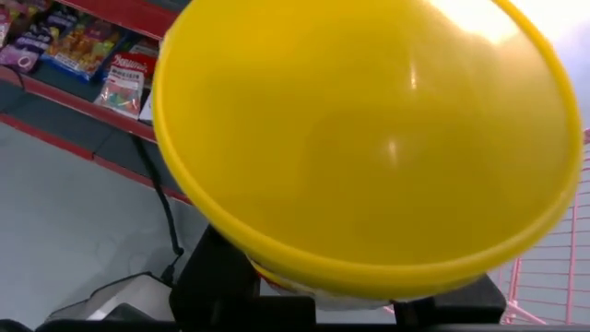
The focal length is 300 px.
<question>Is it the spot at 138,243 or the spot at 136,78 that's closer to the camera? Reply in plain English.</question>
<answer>Between the spot at 136,78 and the spot at 138,243, the nearer to the camera turns out to be the spot at 136,78.</answer>
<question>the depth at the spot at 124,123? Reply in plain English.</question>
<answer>The camera sees the spot at 124,123 at a depth of 792 millimeters.</answer>
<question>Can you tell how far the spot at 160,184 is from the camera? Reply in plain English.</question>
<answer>As far as I can tell, the spot at 160,184 is 1137 millimeters from the camera.</answer>
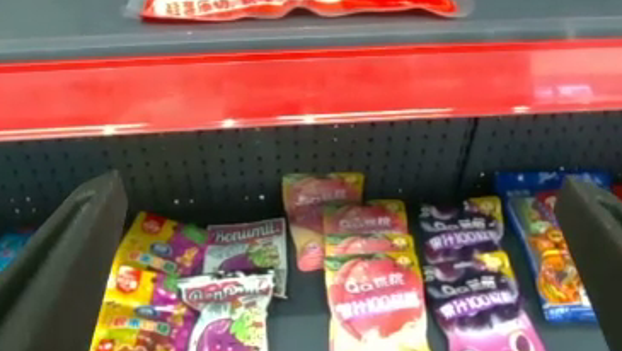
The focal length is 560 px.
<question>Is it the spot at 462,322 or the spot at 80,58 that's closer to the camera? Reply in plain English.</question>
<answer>Between the spot at 80,58 and the spot at 462,322, the nearer to the camera turns out to be the spot at 80,58.</answer>
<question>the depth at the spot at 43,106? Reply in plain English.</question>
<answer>The camera sees the spot at 43,106 at a depth of 306 millimeters.</answer>
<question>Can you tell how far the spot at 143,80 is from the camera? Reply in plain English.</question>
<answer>As far as I can tell, the spot at 143,80 is 304 millimeters from the camera.</answer>
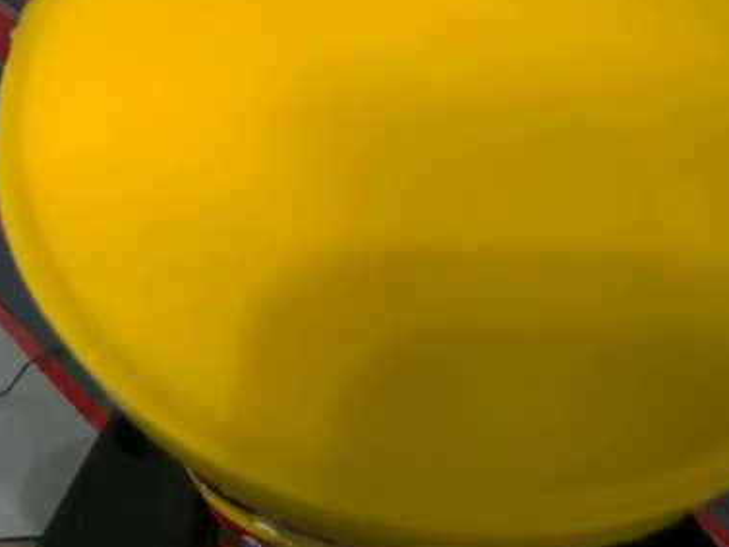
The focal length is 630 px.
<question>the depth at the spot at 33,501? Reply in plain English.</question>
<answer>The camera sees the spot at 33,501 at a depth of 1112 millimeters.</answer>
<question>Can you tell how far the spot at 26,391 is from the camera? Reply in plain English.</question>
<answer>As far as I can tell, the spot at 26,391 is 1221 millimeters from the camera.</answer>
